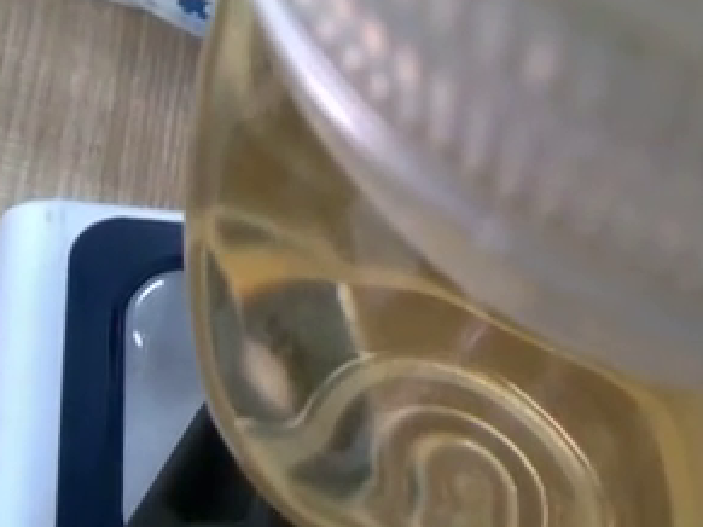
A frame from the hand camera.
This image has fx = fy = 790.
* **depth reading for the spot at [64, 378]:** 6 inches
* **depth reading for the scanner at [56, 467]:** 6 inches
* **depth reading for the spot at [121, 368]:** 7 inches
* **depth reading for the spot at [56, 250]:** 7 inches
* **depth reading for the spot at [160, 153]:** 10 inches
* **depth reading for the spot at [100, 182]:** 10 inches
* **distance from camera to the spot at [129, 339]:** 7 inches
